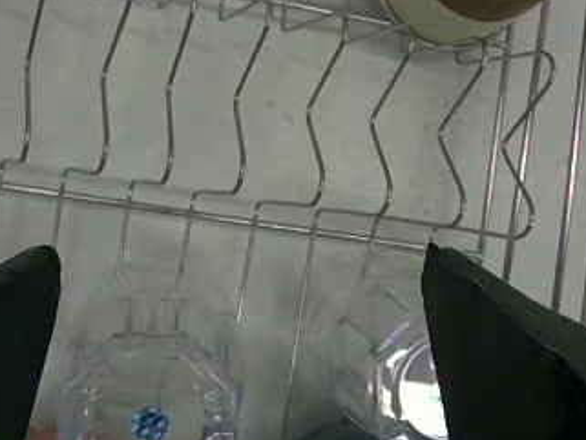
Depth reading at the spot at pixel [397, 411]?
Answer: 266 millimetres
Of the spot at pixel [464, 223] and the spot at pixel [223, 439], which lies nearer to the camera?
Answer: the spot at pixel [223, 439]
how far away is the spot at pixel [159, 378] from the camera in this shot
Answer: 255 millimetres
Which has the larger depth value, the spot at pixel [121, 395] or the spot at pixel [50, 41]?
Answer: the spot at pixel [50, 41]
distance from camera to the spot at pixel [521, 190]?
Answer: 392 millimetres
